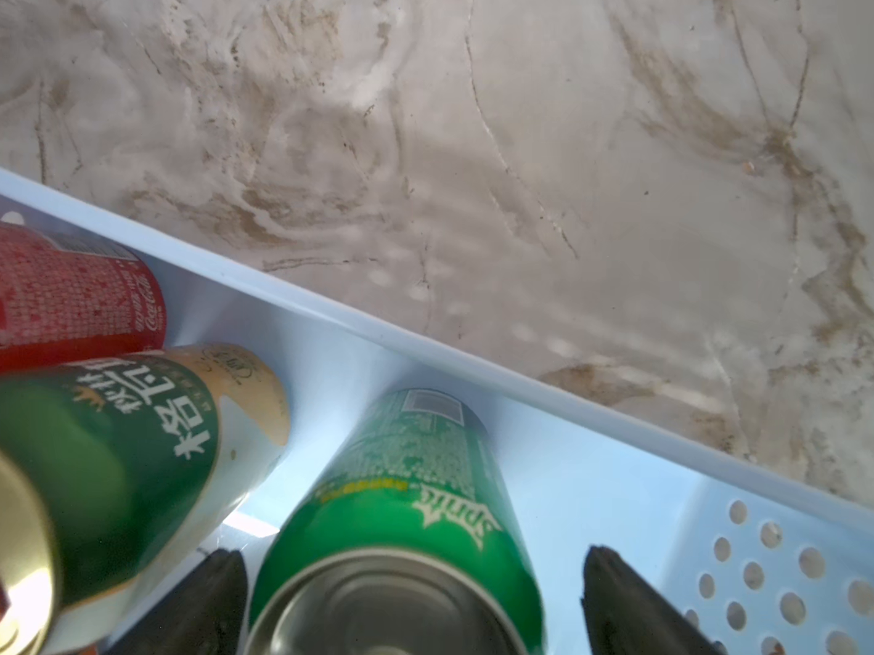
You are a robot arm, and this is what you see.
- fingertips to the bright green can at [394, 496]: 2.3 cm
